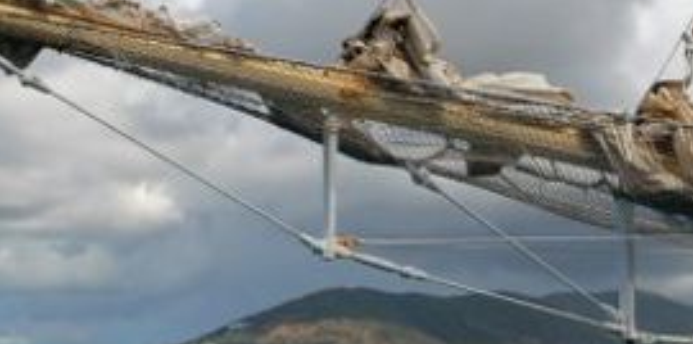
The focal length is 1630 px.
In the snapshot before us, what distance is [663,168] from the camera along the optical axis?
56.9ft

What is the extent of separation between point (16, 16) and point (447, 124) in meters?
4.46

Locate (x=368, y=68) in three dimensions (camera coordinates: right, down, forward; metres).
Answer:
(0.22, -1.05, 16.45)

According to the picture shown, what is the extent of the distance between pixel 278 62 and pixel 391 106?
1.26m

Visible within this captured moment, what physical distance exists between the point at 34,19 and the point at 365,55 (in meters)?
3.33

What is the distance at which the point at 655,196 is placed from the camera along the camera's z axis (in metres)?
17.3

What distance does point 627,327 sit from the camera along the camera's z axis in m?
16.3

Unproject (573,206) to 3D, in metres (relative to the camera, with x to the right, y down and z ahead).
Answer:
(2.45, 0.37, 17.54)

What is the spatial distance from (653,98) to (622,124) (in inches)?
27.0

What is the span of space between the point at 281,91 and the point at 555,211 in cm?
347

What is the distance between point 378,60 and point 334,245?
6.88ft

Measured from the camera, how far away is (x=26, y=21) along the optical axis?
15558 mm

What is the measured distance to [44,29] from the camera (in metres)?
15.6

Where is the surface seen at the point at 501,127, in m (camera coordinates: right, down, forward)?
(1.60, -0.46, 16.77)

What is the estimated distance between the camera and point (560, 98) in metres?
17.1

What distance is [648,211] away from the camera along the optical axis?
58.2 feet

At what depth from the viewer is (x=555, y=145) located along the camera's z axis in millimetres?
17039

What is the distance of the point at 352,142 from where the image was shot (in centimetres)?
1667
